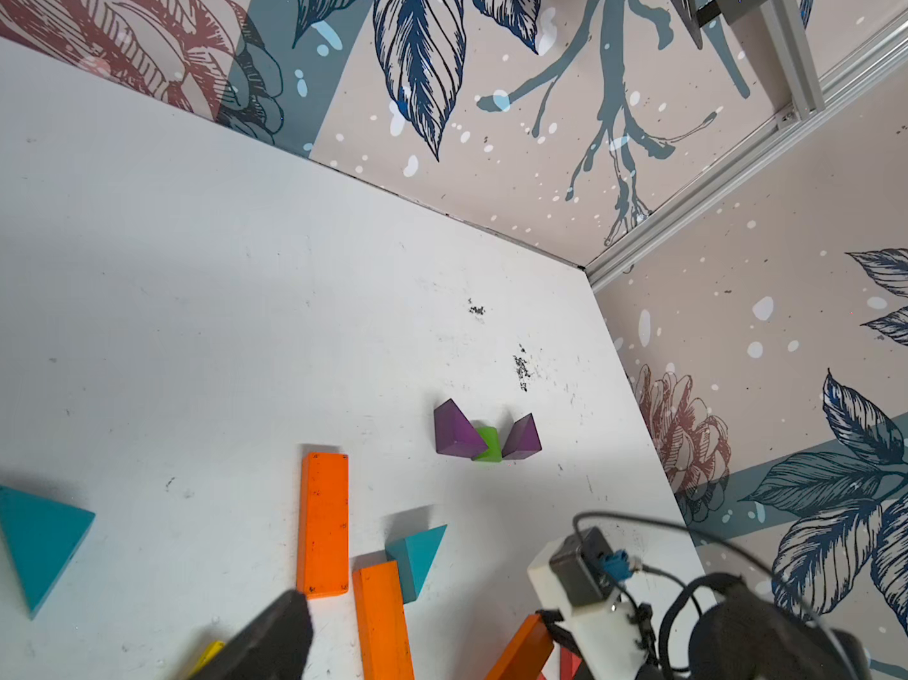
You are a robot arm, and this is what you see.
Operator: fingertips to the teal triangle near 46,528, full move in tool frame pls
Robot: Left: 212 mm, down: 62 mm and forward: 80 mm
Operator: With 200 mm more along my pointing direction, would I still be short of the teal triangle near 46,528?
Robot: No
